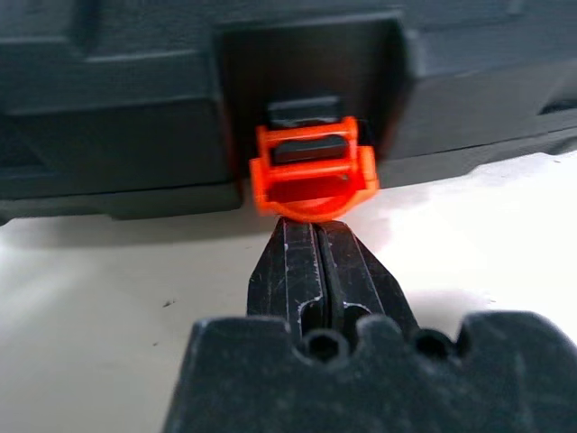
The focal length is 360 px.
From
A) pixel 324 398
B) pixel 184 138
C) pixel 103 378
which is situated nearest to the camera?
pixel 324 398

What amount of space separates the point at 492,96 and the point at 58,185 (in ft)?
0.293

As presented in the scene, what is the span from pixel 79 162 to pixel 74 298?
54 mm

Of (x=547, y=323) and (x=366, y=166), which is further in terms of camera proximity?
(x=366, y=166)

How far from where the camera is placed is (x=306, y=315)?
63 millimetres

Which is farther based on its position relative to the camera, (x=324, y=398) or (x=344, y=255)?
(x=344, y=255)

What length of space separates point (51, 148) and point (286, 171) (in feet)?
0.143

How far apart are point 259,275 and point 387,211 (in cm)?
5.4

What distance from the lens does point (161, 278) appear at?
0.343ft

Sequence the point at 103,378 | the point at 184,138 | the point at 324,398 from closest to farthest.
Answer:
1. the point at 324,398
2. the point at 184,138
3. the point at 103,378

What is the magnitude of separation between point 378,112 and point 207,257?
0.063 meters

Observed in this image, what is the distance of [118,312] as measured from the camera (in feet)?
0.334

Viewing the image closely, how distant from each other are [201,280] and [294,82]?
2.48 inches

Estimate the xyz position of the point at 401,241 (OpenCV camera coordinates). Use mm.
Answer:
(34, 8, 105)

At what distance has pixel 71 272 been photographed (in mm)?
107

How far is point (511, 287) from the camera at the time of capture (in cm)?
9.8

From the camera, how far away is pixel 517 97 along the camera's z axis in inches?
2.66

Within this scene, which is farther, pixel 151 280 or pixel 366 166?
pixel 151 280

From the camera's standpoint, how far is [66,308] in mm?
103

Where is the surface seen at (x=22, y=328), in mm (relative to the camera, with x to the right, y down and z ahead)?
(-75, 32, 101)

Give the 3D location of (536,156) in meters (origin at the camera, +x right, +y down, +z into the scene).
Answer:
(0.082, -0.019, 0.116)

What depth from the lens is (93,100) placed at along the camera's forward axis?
58mm

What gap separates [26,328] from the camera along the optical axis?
0.101m
